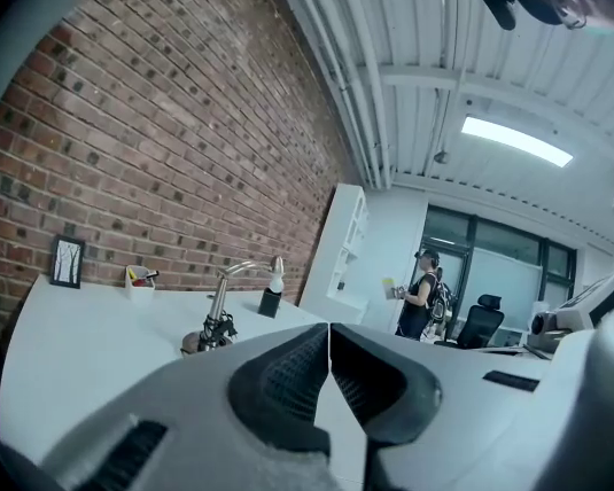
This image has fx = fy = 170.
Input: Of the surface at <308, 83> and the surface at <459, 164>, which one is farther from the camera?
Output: The surface at <459, 164>
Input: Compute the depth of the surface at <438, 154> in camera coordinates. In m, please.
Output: 1.40 metres
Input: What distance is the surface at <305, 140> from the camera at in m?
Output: 1.21 metres
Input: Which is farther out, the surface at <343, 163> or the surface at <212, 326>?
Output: The surface at <343, 163>
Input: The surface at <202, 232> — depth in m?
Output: 0.77 metres
